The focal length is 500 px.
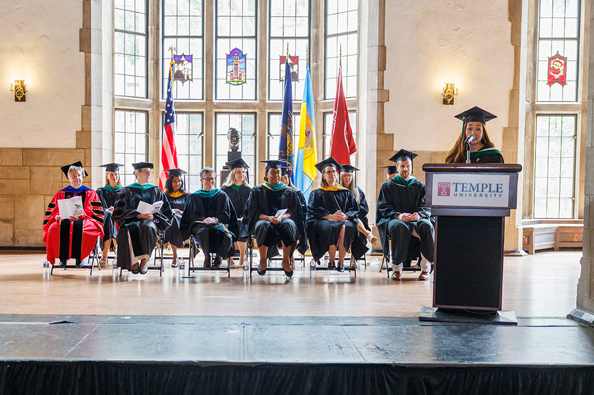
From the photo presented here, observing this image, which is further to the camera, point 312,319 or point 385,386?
point 312,319

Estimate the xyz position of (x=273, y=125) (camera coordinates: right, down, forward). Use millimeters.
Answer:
(-467, -1406, 9836)

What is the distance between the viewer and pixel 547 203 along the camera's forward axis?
948 centimetres

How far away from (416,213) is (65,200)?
4.26 meters

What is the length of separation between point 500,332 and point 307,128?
17.8 ft

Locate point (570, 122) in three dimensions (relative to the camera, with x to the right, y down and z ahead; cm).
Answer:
(512, -140, 940)

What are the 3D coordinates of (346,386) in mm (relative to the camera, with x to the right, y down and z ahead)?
(256, 985, 2619)

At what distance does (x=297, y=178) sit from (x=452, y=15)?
3.71 m

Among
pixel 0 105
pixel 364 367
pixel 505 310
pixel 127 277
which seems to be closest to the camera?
pixel 364 367

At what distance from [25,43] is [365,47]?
5685 millimetres

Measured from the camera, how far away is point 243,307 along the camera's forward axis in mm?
4121

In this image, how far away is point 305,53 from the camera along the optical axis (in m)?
9.11

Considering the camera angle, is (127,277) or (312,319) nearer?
(312,319)

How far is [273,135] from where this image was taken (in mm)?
9836

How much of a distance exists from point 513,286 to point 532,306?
1.14 m

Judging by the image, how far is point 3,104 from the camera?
27.3 ft

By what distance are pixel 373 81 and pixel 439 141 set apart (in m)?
1.49

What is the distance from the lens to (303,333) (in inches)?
126

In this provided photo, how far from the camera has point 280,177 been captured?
631cm

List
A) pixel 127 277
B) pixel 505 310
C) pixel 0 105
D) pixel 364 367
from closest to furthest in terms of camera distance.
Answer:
1. pixel 364 367
2. pixel 505 310
3. pixel 127 277
4. pixel 0 105

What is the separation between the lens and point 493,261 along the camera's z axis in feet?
11.7

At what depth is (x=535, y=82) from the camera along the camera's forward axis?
30.8 ft

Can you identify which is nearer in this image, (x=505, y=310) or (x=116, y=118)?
(x=505, y=310)
